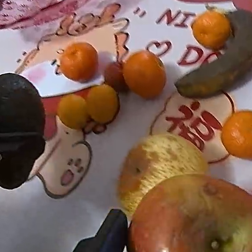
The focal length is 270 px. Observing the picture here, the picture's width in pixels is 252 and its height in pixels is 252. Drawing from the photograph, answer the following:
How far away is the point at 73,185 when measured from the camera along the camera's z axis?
252 millimetres

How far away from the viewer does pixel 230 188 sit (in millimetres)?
98

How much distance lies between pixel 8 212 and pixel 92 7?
0.312 m

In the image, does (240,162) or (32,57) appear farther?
(32,57)

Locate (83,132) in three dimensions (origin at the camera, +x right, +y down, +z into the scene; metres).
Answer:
(-0.045, 0.007, 0.277)

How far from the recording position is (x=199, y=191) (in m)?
0.096

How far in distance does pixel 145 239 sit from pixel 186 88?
0.567ft

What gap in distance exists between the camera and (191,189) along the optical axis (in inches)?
3.84

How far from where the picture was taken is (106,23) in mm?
357

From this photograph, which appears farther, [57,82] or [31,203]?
[57,82]

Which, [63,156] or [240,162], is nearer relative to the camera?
[240,162]

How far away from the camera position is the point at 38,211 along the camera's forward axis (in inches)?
9.92

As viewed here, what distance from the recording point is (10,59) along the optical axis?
40.4cm

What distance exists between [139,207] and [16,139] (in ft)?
0.320

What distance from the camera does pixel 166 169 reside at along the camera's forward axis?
161mm

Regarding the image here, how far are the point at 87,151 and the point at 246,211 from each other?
193 millimetres

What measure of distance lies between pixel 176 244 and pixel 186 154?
8.9 centimetres

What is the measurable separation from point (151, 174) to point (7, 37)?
0.428 metres

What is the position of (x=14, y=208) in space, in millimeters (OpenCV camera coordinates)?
(-128, 85, 265)

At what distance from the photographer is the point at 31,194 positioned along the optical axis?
265 mm

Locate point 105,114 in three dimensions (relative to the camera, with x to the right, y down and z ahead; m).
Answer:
(-0.021, -0.011, 0.258)

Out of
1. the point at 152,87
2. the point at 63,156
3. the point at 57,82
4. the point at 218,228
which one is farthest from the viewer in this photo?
the point at 57,82

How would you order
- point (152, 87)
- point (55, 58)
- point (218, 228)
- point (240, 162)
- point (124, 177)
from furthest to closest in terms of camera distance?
point (55, 58) > point (152, 87) > point (240, 162) > point (124, 177) > point (218, 228)
